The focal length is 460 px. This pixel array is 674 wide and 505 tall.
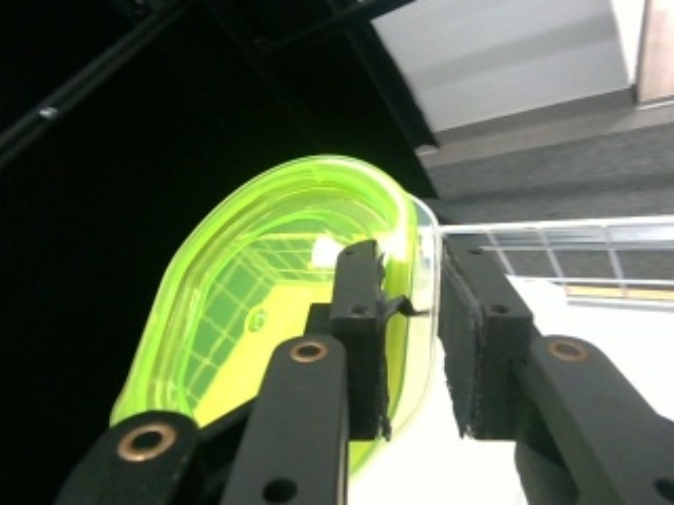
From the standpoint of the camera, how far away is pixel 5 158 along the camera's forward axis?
3.035 ft

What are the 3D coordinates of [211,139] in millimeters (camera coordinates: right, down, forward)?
(-324, -295, 1222)

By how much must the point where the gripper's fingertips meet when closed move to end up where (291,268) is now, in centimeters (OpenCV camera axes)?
(-3.7, 0.1, 9.3)

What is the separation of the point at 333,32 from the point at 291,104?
0.281 meters

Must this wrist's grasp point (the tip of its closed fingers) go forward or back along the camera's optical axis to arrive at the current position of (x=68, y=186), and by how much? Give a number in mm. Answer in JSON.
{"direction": "forward", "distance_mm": 896}

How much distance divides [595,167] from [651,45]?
2.039 feet

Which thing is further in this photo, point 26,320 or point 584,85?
point 584,85

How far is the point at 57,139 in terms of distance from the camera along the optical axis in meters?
0.986

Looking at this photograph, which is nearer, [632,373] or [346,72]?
[632,373]

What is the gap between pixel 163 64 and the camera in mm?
1114

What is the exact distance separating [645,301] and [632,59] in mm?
1646

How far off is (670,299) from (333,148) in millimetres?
1332

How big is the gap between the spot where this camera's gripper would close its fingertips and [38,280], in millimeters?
1081

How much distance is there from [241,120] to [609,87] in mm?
1229

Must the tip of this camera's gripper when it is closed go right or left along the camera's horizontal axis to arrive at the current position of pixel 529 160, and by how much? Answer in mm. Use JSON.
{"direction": "right", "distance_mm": 656}

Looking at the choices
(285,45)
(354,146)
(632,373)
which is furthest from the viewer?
(354,146)

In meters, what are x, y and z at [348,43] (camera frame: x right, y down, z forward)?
(0.032, -0.540, 1.176)

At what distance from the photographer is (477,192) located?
159.8 cm

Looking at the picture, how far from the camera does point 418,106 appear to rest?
74.47 inches

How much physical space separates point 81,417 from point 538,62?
1710 mm

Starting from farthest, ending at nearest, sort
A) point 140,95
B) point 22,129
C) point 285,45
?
point 285,45 > point 140,95 > point 22,129

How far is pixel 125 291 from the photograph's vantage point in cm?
110.7

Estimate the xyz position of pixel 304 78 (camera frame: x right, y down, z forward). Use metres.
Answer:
(-0.090, -0.493, 1.306)

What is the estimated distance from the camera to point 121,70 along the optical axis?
1052 mm

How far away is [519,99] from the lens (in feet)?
5.526

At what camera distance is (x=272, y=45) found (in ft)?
4.059
